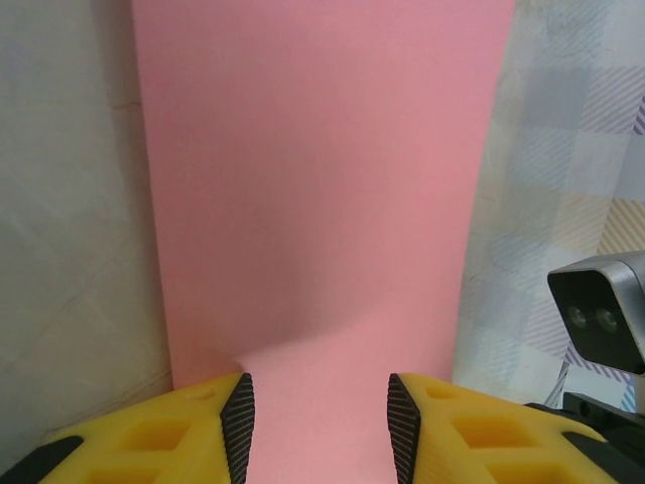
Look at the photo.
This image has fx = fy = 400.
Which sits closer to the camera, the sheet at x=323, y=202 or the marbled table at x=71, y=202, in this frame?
The marbled table sits closer.
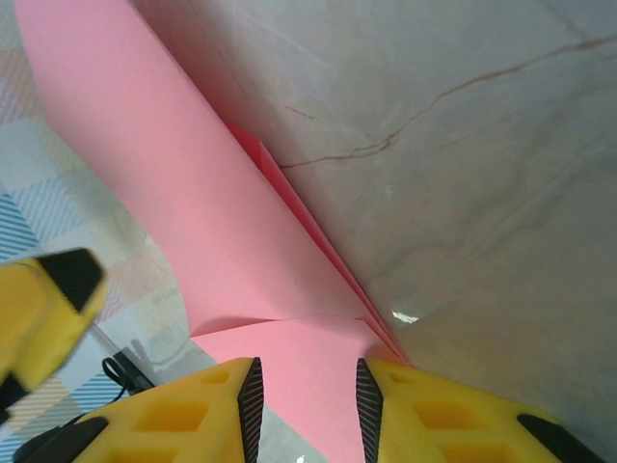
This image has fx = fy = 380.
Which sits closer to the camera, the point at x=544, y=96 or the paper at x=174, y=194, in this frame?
The point at x=544, y=96 sits closer.
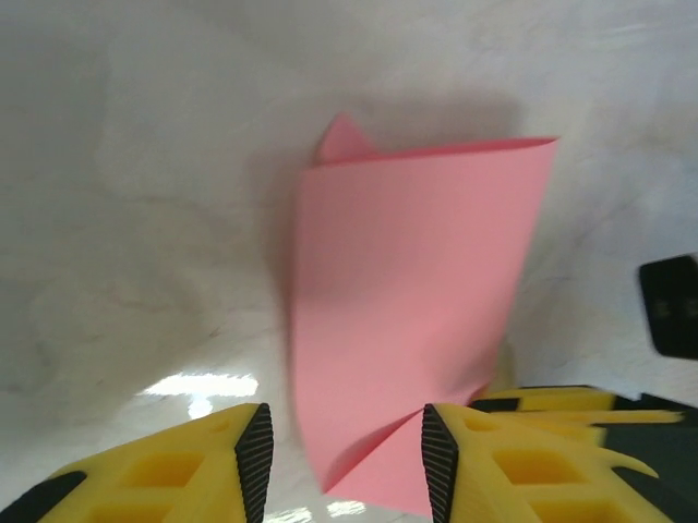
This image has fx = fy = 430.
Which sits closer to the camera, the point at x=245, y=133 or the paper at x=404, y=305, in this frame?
The point at x=245, y=133 sits closer.
